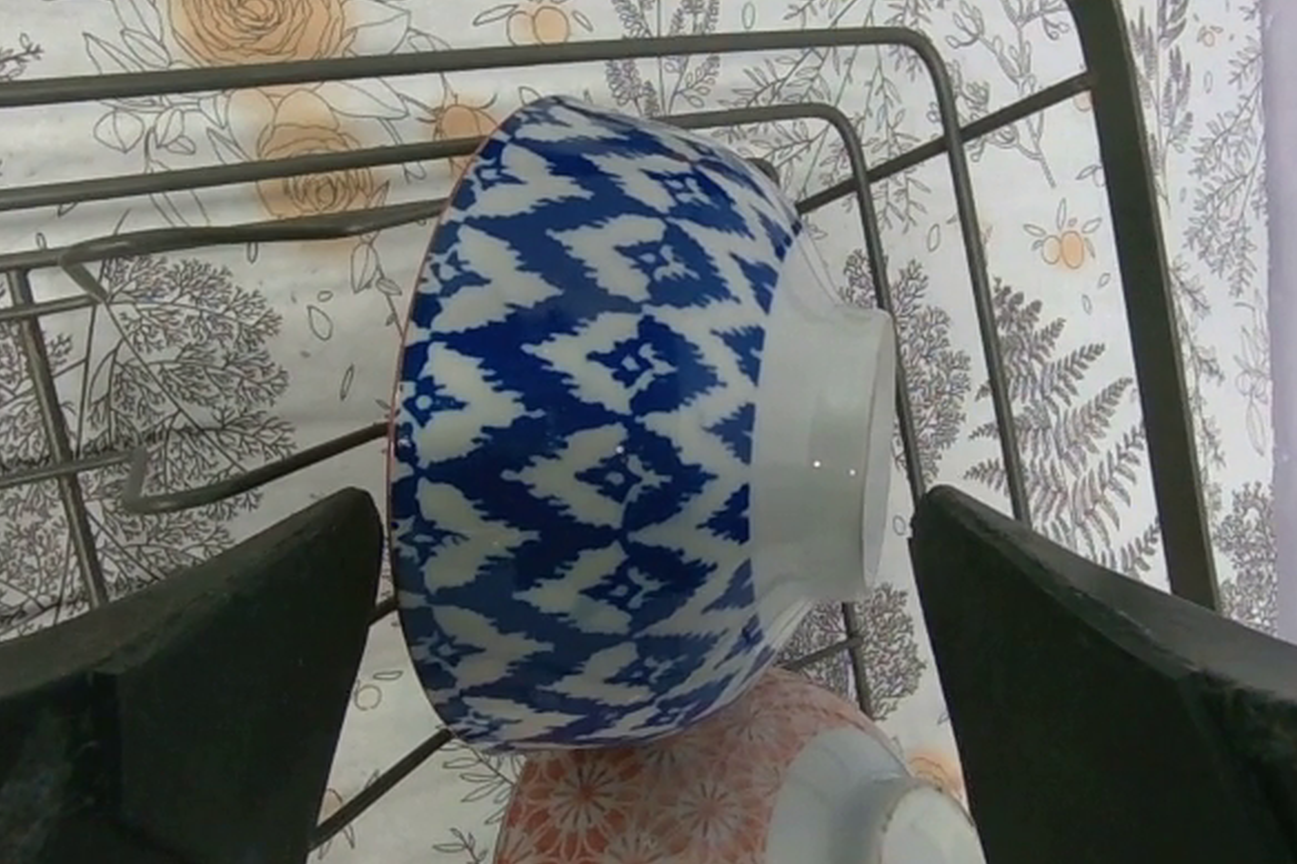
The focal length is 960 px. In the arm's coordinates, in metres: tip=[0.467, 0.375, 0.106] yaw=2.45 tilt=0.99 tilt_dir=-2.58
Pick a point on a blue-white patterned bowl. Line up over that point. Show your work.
Blue-white patterned bowl: at (631, 425)
Going straight down, the gripper lands at: (643, 508)
Error right in the picture ≈ -0.014 m
Error up in the picture ≈ 0.013 m
Picture right, in the arm's axes = (cos(yaw), sin(yaw)) = (cos(2.45), sin(2.45)) = (-0.770, 0.638)
Picture up, in the arm's axes = (-sin(yaw), cos(yaw)) = (-0.638, -0.770)
Move = error right × picture right + error up × picture up = -0.014 × (-0.770, 0.638) + 0.013 × (-0.638, -0.770) = (0.002, -0.019) m
Goal = tip + move = (0.467, 0.375) + (0.002, -0.019) = (0.469, 0.356) m
Distance to move = √(0.002² + (-0.019)²) = 0.019 m
Lined up before moving (within 0.02 m)? 0.019 < 0.02, so yes
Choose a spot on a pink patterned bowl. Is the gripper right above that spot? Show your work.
Pink patterned bowl: at (742, 825)
Going straight down, the gripper lands at: (643, 508)
Error right in the picture ≈ 0.022 m
Error up in the picture ≈ -0.055 m
Picture right, in the arm's axes = (cos(yaw), sin(yaw)) = (cos(2.45), sin(2.45)) = (-0.770, 0.638)
Picture up, in the arm's axes = (-sin(yaw), cos(yaw)) = (-0.638, -0.770)
Move = error right × picture right + error up × picture up = 0.022 × (-0.770, 0.638) + (-0.055) × (-0.638, -0.770) = (0.018, 0.056) m
Goal = tip + move = (0.467, 0.375) + (0.018, 0.056) = (0.485, 0.431) m
Distance to move = √(0.018² + 0.056²) = 0.059 m
Lined up (within 0.02 m)? 0.059 ≥ 0.02, so no
